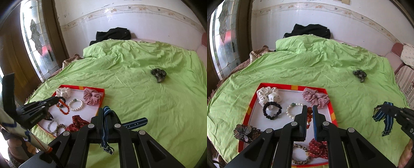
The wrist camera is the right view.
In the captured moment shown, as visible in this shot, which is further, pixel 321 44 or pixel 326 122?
pixel 321 44

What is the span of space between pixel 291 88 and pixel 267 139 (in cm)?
26.0

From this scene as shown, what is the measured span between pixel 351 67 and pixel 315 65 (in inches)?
10.31

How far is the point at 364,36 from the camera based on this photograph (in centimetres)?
64.1

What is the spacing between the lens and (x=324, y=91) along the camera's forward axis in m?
0.324

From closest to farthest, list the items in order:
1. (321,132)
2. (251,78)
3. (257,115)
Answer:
(321,132) → (257,115) → (251,78)

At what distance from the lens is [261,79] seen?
1.073 ft

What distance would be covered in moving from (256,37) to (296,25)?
24.87 inches

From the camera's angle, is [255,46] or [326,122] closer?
[326,122]

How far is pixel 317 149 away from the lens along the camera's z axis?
142 millimetres

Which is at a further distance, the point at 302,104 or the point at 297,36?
the point at 297,36

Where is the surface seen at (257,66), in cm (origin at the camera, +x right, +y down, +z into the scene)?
(-32.2, -11.1, 41.5)

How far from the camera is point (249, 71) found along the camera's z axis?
36.2cm

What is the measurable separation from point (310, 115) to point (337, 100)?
234 mm

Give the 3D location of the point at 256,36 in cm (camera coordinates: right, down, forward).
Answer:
(-72.5, -65.3, 77.1)

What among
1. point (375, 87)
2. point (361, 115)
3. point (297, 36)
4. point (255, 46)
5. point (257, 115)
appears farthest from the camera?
point (255, 46)

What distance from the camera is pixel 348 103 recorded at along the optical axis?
309mm

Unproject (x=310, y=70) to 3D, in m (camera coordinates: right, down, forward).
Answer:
(-0.001, -0.079, 0.466)

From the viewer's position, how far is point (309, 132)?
198 mm

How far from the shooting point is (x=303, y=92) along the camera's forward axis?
0.927 ft

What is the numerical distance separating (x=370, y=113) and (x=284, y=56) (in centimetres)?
57.5

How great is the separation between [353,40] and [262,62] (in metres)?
0.884

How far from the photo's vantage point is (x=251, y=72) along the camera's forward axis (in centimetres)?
36.6
